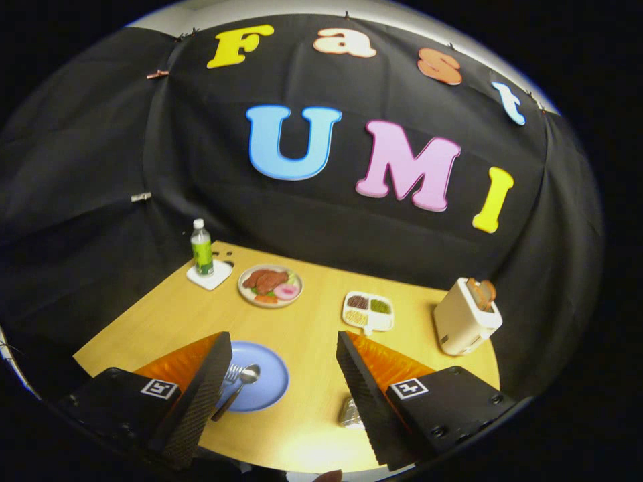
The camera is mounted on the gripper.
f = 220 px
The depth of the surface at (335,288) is 728 mm.
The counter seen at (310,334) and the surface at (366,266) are 417 mm apart.
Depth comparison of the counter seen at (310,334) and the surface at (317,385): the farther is the counter seen at (310,334).
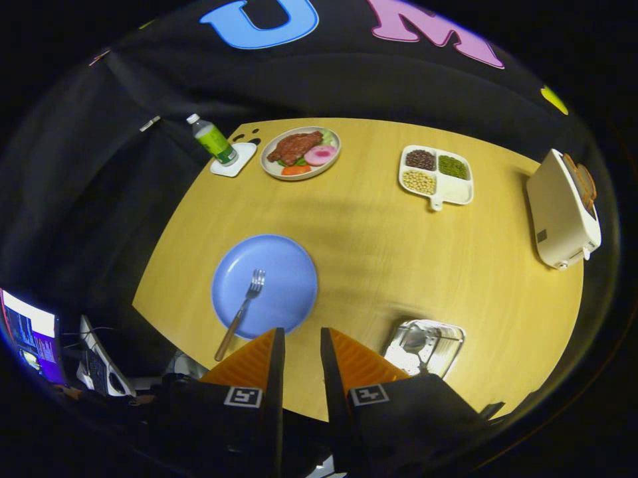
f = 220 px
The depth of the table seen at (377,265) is 349 mm.
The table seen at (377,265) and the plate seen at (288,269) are 154 mm apart.
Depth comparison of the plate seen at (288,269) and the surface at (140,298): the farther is the surface at (140,298).
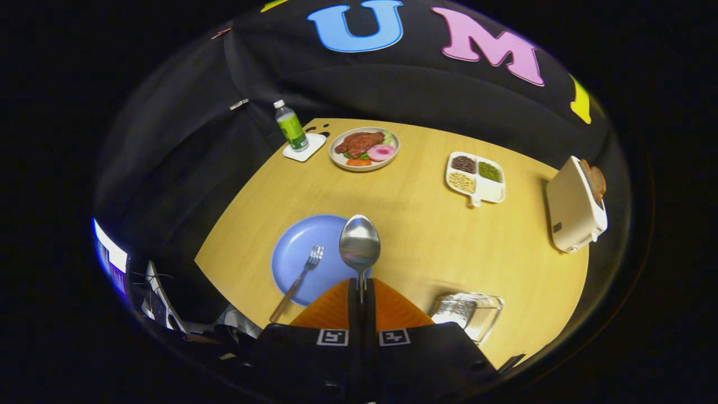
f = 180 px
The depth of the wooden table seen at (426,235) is 342 mm.
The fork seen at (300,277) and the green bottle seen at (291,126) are 480 mm apart.
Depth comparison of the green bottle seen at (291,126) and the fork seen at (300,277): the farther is the green bottle.
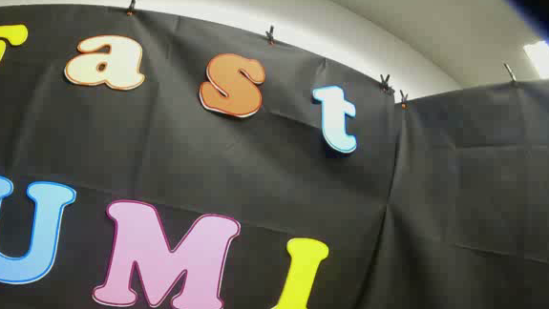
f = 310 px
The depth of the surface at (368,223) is 980 mm.
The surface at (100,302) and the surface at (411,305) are 967 mm apart.
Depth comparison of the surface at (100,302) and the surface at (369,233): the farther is the surface at (369,233).
